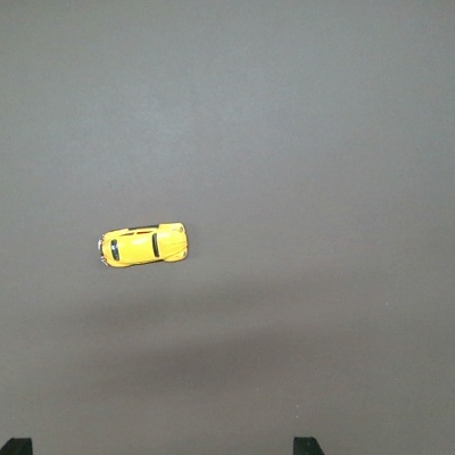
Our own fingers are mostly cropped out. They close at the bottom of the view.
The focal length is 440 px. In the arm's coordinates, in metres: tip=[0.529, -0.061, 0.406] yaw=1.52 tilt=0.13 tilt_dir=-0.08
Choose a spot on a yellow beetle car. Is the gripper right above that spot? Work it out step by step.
Yellow beetle car: at (126, 247)
Going straight down, the gripper lands at: (185, 259)
Offset right in the picture ≈ -0.070 m
Offset up in the picture ≈ 0.019 m
Picture right, in the arm's axes = (cos(yaw), sin(yaw)) = (cos(1.52), sin(1.52)) = (0.051, 0.999)
Picture up, in the arm's axes = (-sin(yaw), cos(yaw)) = (-0.999, 0.051)
Move = offset right · picture right + offset up · picture up = -0.070 · (0.051, 0.999) + 0.019 · (-0.999, 0.051) = (-0.023, -0.069) m
Goal = tip + move = (0.529, -0.061) + (-0.023, -0.069) = (0.506, -0.130) m
Distance to move = √((-0.023)² + (-0.069)²) = 0.073 m
Lined up (within 0.02 m)? 0.073 ≥ 0.02, so no
